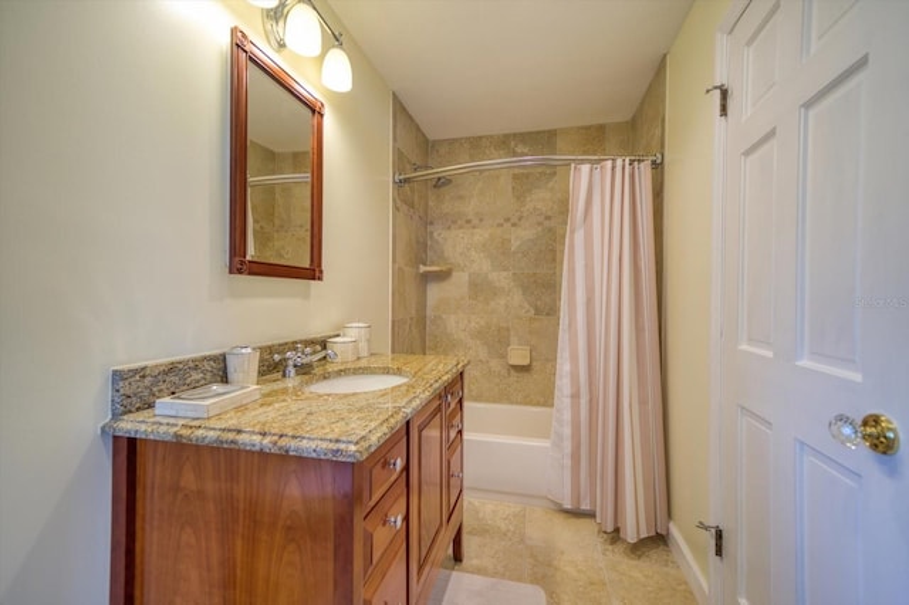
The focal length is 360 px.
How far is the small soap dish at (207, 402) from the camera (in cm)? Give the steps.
Edges: (156, 415), (259, 386)
Physical span ≈ 24.7 cm
Span in pixels = √((259 − 156)² + (415 − 386)²) = 107 px
Distance from the camera = focal length × physical span / span in pixels = 360 × 24.7 / 107 = 83.1 cm
